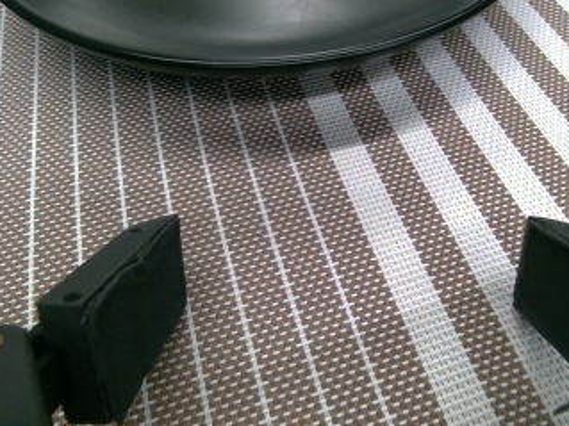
the spot at <464, 118> observed depth: 12.3 centimetres
the spot at <543, 148> depth (from camera): 11.6 centimetres
the spot at <147, 410> depth value: 9.0 centimetres
the spot at <477, 120> z-depth: 12.3 centimetres
depth of the spot at <232, 104>: 13.3 centimetres
more remote of the spot at <257, 232> and the spot at <555, 75>: The spot at <555, 75>
distance from the spot at <147, 410> to the spot at <543, 148>: 13.3 centimetres
